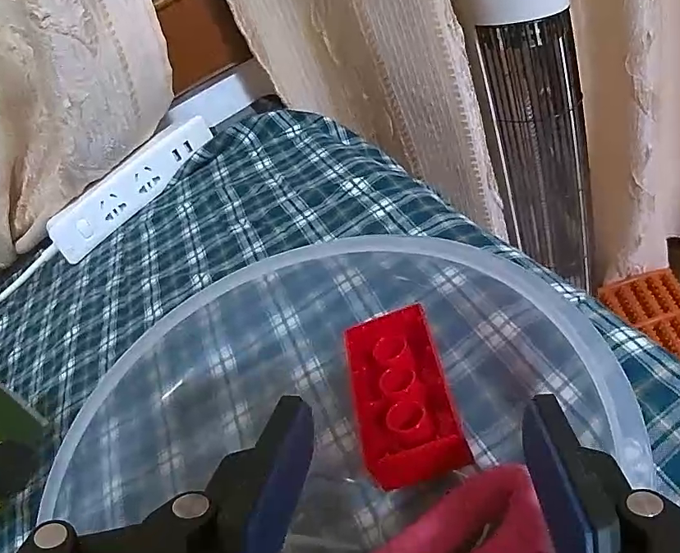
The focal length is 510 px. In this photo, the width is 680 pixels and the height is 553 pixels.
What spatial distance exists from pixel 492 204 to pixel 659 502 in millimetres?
521

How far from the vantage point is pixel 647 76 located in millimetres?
590

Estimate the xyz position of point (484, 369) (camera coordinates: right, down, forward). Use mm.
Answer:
(54, 35, 183)

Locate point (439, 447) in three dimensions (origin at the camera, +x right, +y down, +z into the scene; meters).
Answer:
(0.029, 0.052, 0.145)

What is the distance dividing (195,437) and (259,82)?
45.2 cm

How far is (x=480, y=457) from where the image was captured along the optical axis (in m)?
0.158

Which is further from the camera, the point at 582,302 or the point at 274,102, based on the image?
the point at 274,102

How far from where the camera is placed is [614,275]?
2.900 feet

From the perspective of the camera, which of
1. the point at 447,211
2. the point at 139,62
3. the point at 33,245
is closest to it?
the point at 447,211

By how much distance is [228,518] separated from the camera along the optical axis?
0.079 metres

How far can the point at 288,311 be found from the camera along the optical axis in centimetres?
25.1

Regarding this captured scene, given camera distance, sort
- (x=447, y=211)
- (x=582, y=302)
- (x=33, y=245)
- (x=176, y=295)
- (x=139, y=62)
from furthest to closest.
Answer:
(x=33, y=245) → (x=139, y=62) → (x=176, y=295) → (x=447, y=211) → (x=582, y=302)

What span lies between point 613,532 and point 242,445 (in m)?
0.165

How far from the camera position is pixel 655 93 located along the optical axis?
611mm

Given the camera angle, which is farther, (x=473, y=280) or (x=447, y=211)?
(x=447, y=211)

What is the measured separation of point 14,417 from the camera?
158 mm

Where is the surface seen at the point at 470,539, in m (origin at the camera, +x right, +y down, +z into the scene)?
(0.034, 0.075, 0.126)

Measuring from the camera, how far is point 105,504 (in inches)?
8.00

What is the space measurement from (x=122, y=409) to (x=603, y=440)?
20.5cm

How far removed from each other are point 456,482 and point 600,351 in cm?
6.4

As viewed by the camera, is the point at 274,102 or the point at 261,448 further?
the point at 274,102

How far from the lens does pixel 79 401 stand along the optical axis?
0.270 metres
